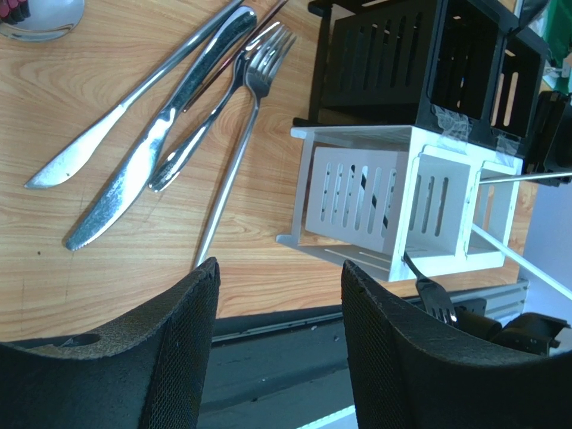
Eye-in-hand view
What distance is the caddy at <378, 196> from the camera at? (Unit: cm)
Approximately 29.0 centimeters
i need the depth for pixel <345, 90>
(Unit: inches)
Approximately 12.8 inches
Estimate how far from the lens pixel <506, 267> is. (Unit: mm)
Approximately 728 millimeters
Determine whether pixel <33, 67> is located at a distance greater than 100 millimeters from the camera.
Yes
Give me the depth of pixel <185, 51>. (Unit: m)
Approximately 0.277 meters
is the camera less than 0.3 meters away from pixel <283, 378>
No
